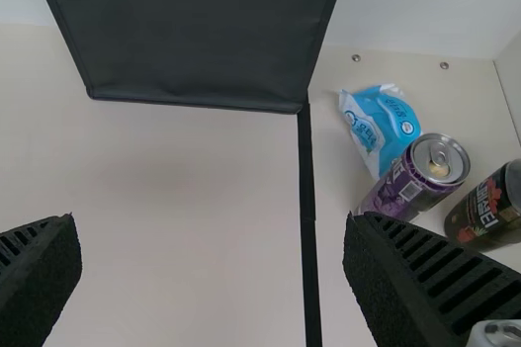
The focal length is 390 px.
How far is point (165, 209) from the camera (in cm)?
46.0
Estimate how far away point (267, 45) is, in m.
0.433
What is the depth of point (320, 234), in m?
0.462
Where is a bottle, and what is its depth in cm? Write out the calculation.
Position in the image: (518, 198)
Endpoints: (494, 173), (514, 243)
Size in pixels = √((514 - 494)² + (243 - 173)²) = 73 px
True size ≈ 7.5 cm
Depth = focal length × true size / size in pixels = 390 × 7.5 / 73 = 40.1 cm
